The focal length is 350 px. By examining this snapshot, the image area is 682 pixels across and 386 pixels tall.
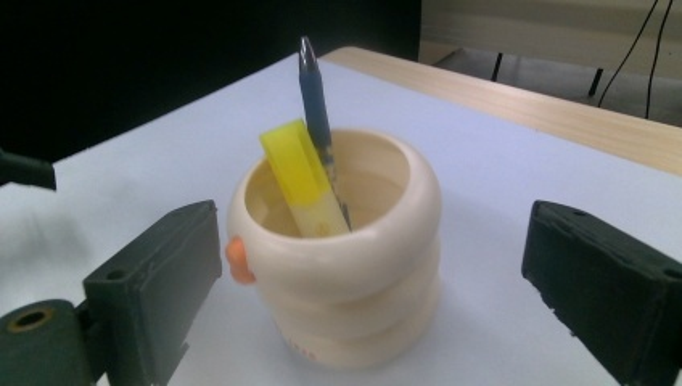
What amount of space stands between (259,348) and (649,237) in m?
0.25

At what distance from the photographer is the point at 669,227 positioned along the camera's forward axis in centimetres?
22.2

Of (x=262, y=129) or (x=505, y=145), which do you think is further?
(x=262, y=129)

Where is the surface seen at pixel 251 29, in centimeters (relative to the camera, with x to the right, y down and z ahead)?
(-22.4, -41.2, 88.2)

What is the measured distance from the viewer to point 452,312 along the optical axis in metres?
0.20

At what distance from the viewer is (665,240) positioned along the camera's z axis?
21.7 cm

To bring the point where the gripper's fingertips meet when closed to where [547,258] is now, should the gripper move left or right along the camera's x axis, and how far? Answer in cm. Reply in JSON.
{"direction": "right", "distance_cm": 4.2}

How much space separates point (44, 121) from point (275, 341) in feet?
2.59

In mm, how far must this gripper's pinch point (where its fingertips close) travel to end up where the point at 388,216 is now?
29

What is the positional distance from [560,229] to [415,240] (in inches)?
2.59

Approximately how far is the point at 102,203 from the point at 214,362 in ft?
0.78

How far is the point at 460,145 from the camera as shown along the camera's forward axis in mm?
320

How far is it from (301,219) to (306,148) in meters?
0.04

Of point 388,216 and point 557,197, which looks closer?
point 388,216

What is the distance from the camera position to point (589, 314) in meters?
0.07

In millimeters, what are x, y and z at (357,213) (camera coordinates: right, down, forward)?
(12, 14, 232)

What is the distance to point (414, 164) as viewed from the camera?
0.525 feet

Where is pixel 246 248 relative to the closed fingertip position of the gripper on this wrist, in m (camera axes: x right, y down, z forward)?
(-0.047, 0.017, 0.032)

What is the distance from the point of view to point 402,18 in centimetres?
121.0

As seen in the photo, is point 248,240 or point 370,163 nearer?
point 248,240

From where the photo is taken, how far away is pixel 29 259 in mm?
305

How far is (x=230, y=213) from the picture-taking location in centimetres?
16.0

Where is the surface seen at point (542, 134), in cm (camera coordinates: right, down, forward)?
(18.1, -5.2, 31.2)

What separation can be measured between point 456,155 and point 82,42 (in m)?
0.76

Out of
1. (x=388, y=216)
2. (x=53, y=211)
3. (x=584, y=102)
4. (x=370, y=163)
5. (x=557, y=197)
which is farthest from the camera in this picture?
(x=584, y=102)

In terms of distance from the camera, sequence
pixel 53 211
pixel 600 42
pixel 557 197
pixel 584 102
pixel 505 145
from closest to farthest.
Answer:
pixel 557 197 → pixel 505 145 → pixel 53 211 → pixel 600 42 → pixel 584 102

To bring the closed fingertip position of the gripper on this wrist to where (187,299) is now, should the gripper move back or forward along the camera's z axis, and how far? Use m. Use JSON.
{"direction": "back", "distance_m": 0.036}
